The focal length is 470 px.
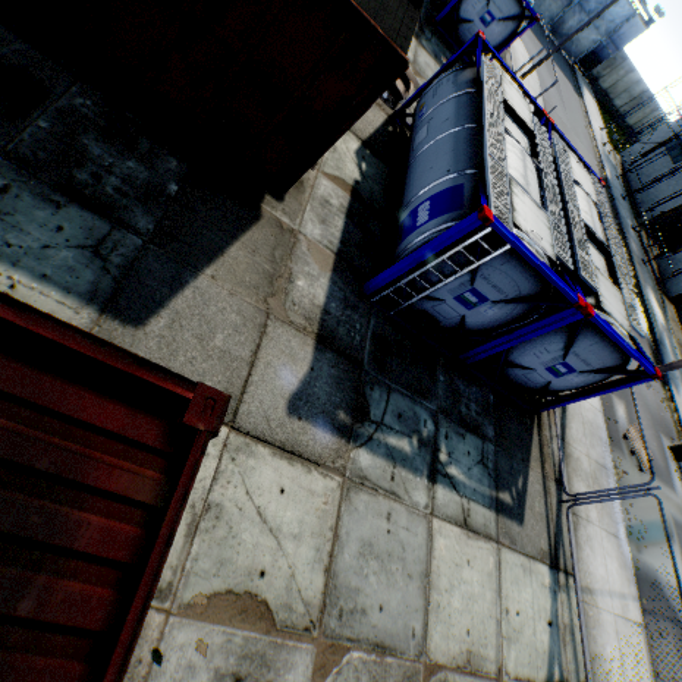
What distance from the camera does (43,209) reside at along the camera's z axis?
5.93 metres

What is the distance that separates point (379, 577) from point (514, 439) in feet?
16.8

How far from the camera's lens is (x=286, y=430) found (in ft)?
23.0

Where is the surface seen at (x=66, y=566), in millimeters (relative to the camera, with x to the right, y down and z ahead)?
(-1349, 1106, 2500)

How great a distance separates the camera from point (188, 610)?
545cm

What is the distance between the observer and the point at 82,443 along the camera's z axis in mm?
2722

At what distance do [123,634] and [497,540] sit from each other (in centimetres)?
819

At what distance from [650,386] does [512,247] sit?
16.0 meters

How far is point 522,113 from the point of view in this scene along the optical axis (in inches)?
420

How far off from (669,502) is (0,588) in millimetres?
19187

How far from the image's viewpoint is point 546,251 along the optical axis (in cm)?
818

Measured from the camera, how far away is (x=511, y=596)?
8808mm

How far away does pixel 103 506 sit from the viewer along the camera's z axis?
2683 millimetres

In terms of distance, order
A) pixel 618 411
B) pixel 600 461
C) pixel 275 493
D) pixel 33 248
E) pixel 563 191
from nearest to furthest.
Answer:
pixel 33 248 → pixel 275 493 → pixel 563 191 → pixel 600 461 → pixel 618 411

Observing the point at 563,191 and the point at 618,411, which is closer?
the point at 563,191

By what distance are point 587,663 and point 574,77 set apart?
4235 centimetres

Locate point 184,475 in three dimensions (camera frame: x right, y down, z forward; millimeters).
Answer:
(-907, 776, 2869)

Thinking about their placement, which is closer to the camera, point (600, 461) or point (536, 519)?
point (536, 519)

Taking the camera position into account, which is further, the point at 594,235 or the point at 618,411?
the point at 618,411

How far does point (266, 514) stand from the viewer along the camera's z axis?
639 cm

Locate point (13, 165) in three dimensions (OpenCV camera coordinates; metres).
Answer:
(-4.00, -2.18, 5.89)

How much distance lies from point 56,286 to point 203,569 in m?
3.71

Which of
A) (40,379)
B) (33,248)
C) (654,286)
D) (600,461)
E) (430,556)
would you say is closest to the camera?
(40,379)
